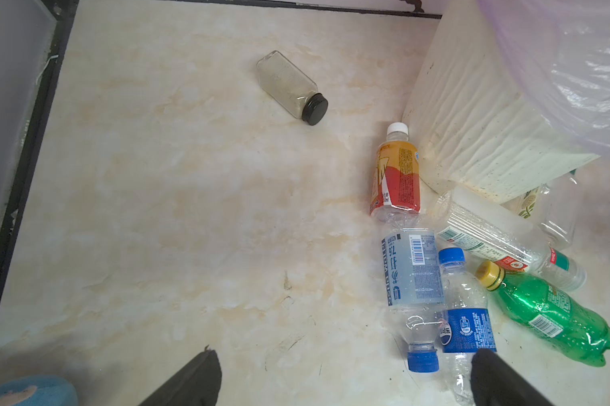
Would you mind estimating how wide the green bottle at (532, 302) is? I need it in centimetres. Leave out the unit. Answer: 5.3
Let me know the depth of the yellow cap at (489, 274). I need it in centimetres. Leave out the unit. Answer: 31.9
What's farther from the viewpoint: the green bottle at (532, 302) or the black lid at (316, 107)? Answer: black lid
In the actual world, the yellow cap at (489, 274) is how far from the black lid at (316, 107)? I need it in centimetres. Leave out the unit. Answer: 29.9
